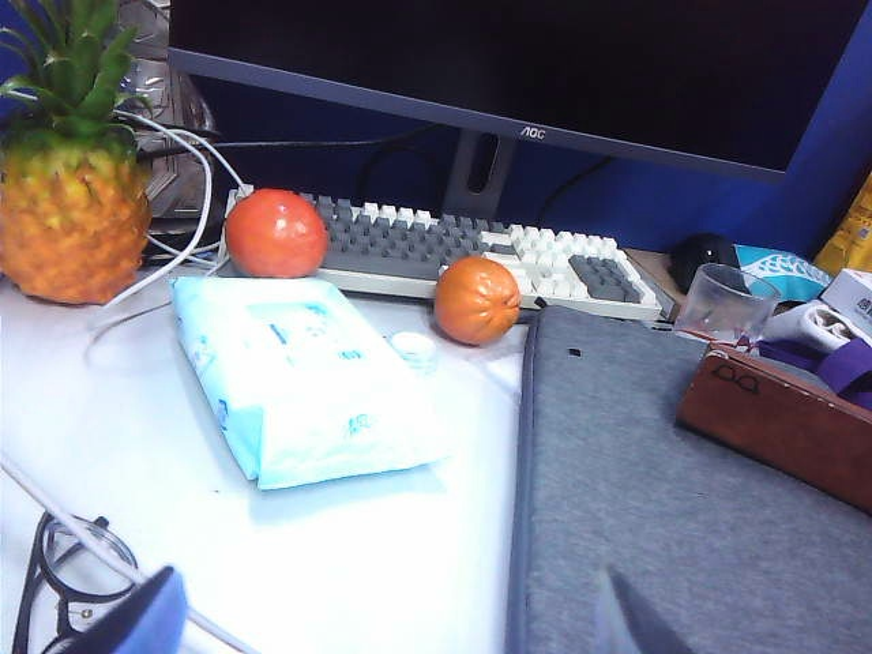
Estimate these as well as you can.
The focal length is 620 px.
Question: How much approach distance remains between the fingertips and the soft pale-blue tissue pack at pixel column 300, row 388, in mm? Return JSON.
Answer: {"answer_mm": 231}

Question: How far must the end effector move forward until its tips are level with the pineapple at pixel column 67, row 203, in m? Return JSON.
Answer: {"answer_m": 0.331}

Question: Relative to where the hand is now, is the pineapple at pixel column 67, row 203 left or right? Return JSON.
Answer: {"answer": "left"}

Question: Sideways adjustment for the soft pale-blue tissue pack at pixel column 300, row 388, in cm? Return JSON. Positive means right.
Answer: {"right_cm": -7.8}

